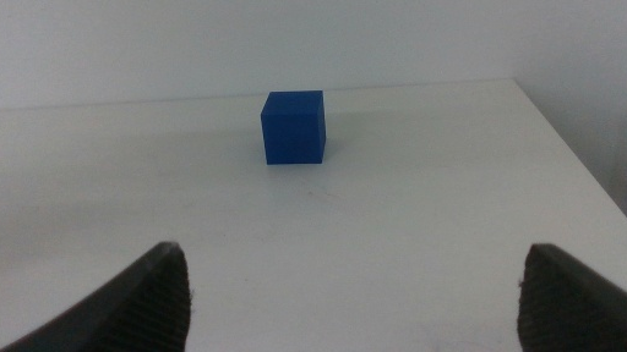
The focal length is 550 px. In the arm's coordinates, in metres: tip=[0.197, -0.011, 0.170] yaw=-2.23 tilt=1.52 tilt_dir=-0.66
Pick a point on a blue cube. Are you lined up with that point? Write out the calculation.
Blue cube: pixel (293, 127)
Where the gripper would land if lowered vertically: below the image
Error right in the image ≈ -0.042 m
Error up in the image ≈ 0.342 m
Image right, in the arm's axes = (cos(yaw), sin(yaw)) = (cos(-2.23), sin(-2.23)) = (-0.612, -0.790)
Image up, in the arm's axes = (-sin(yaw), cos(yaw)) = (0.790, -0.612)
Move = error right * image right + error up * image up = -0.042 * (-0.612, -0.790) + 0.342 * (0.790, -0.612) = (0.296, -0.176) m
New position = tip + move = (0.197, -0.011) + (0.296, -0.176) = (0.493, -0.187) m
Length of the move = sqrt(0.296^2 + (-0.176)^2) = 0.344 m
Lined up (within 0.02 m)? 0.344 >= 0.02, so no
